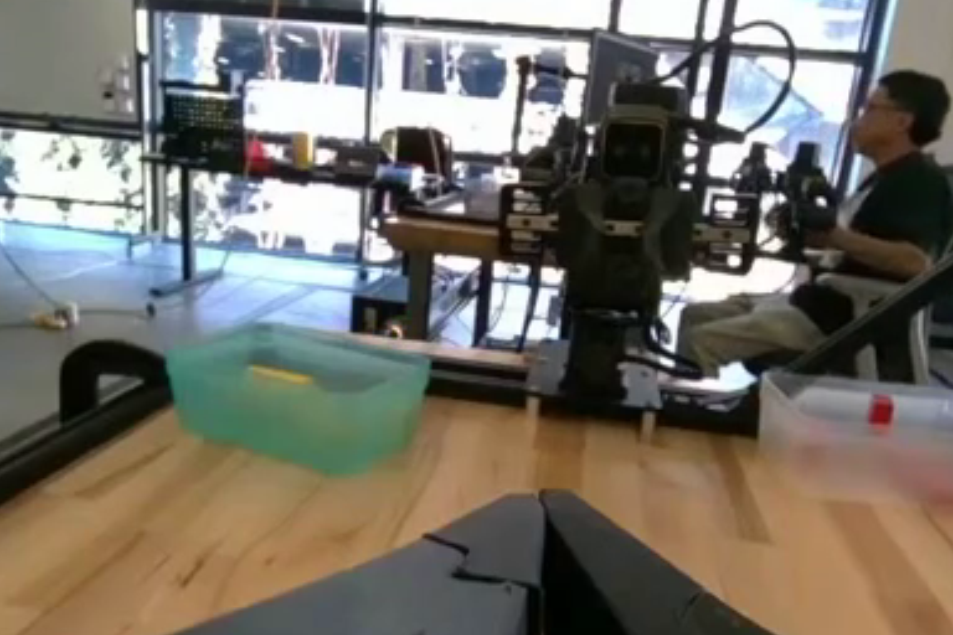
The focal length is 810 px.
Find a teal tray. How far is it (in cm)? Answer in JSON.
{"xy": [299, 395], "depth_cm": 57.7}
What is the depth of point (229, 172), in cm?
378.3
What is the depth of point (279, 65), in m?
4.07
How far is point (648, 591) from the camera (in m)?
0.07
